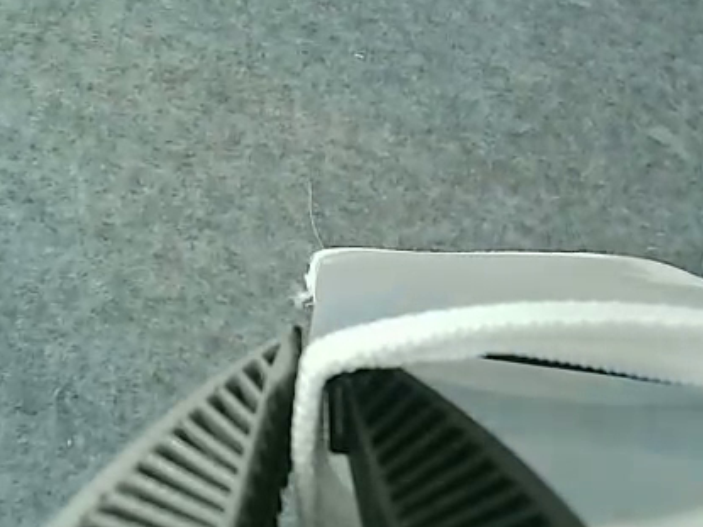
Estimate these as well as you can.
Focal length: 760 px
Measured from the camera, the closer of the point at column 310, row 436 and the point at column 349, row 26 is the point at column 310, row 436.
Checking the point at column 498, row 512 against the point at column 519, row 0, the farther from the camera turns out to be the point at column 519, row 0.
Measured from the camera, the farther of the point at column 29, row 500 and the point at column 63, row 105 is the point at column 63, row 105.
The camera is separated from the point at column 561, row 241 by 30.9 cm.
